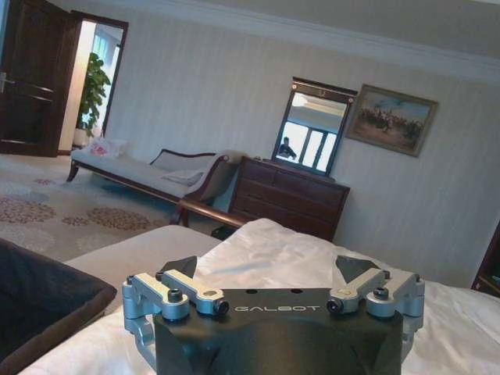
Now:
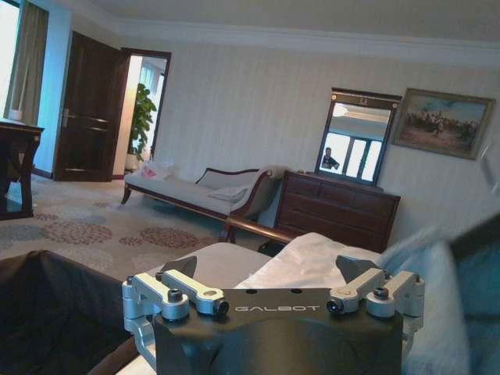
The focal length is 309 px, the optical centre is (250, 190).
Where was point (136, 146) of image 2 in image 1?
[86, 121]
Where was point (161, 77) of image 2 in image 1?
[116, 49]
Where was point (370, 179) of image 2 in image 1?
[324, 169]
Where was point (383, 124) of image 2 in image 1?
[339, 117]
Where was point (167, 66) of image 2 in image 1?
[124, 37]
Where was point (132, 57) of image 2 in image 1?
[84, 22]
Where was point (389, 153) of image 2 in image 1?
[342, 146]
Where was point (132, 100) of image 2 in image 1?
[83, 70]
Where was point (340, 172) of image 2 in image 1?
[296, 161]
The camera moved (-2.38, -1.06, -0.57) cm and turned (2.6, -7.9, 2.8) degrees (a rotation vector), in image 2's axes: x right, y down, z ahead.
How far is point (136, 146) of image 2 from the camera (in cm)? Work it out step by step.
Match in image 1: (86, 121)
Lens distortion: small
Without the rotation = (86, 121) rotated by (-2.6, 7.9, -2.8) degrees = (136, 146)
Disparity in x = 136 - 136 = 0 px, too small to triangulate
Depth ~ 706.5 cm
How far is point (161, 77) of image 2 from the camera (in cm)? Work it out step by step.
Match in image 1: (116, 49)
Lens distortion: small
Without the rotation = (116, 49) rotated by (-2.6, 7.9, -2.8) degrees = (160, 77)
Disparity in x = 160 - 161 = -1 px, too small to triangulate
Depth ~ 625.3 cm
